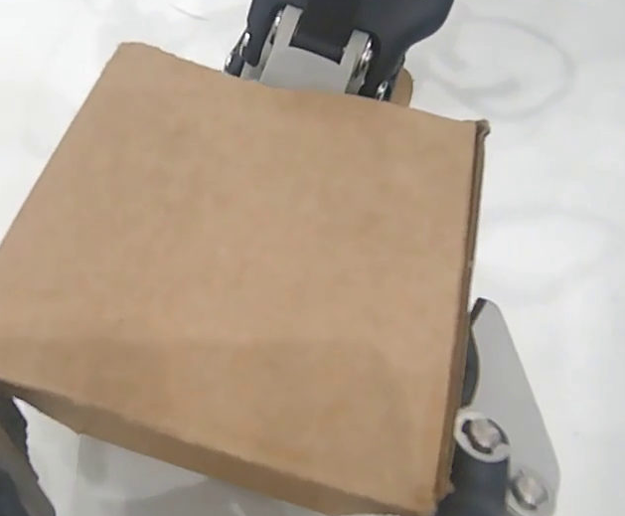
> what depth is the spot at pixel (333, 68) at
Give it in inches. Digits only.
4.4
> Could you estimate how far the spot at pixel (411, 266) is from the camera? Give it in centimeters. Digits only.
9.3
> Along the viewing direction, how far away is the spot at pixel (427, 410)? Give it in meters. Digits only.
0.081
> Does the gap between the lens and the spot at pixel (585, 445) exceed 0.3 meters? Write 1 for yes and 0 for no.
0
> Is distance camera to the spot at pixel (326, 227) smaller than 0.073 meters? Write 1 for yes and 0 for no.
0
